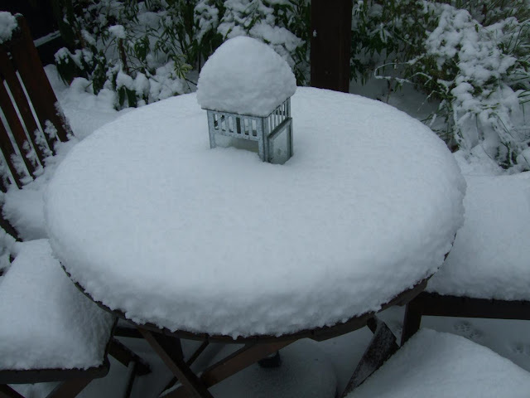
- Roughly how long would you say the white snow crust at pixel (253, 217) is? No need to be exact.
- 3 feet.
